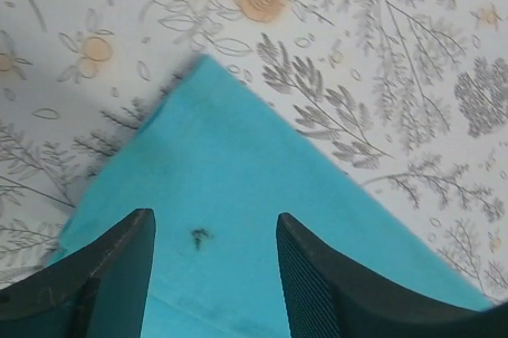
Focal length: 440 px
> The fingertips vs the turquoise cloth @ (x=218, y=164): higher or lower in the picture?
Lower
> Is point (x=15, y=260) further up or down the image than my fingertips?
Down
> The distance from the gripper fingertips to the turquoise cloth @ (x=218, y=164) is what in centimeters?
Approximately 9.2 cm
